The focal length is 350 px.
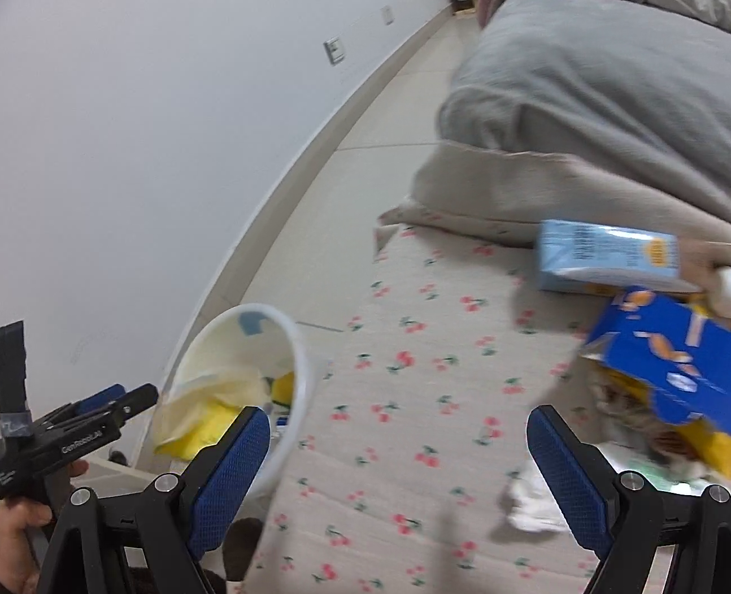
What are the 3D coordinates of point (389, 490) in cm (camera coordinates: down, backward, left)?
(11.8, -18.9, -1.3)

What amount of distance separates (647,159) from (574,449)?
0.198 m

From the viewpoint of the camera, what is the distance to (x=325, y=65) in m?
0.915

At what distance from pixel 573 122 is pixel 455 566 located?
276 millimetres

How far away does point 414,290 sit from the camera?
25.9 cm

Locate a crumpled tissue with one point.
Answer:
(532, 505)

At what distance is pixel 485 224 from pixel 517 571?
23.1 centimetres

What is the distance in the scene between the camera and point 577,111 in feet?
0.546

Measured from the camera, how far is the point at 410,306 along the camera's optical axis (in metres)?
0.253

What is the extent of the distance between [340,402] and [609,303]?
0.612ft

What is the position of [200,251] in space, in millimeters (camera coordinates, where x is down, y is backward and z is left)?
(-102, -696, 360)

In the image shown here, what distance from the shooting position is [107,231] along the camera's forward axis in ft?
1.636

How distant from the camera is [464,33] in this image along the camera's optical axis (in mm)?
1443

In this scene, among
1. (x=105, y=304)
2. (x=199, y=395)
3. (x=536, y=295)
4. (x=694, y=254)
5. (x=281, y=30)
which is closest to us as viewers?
(x=694, y=254)

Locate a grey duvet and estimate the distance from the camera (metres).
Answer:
(652, 87), 0.139 metres

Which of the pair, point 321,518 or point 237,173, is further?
point 237,173

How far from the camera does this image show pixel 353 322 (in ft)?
0.845

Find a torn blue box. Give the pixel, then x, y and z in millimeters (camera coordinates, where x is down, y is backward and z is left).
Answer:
(674, 364), at (31, -116, -147)

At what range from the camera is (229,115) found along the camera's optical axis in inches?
26.88

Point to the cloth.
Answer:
(397, 511)

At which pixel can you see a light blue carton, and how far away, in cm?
(607,253), 16.7 cm

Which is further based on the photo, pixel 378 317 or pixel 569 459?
pixel 378 317
